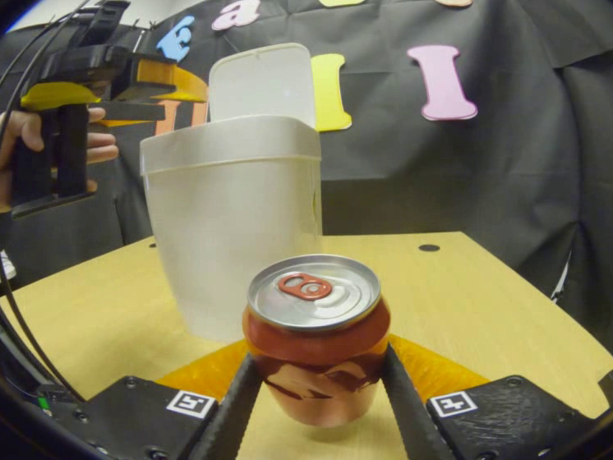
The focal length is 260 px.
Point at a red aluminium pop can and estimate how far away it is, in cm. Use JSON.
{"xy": [315, 323], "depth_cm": 9.3}
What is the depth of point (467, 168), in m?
0.655
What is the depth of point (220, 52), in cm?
74.9
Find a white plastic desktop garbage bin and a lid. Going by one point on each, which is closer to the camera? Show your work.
White plastic desktop garbage bin: pixel (232, 169), depth ~ 24.1 cm
Lid: pixel (315, 290), depth ~ 11.5 cm
Comparison: 11.5 < 24.1
Closer to the camera: lid
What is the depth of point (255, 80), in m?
0.380
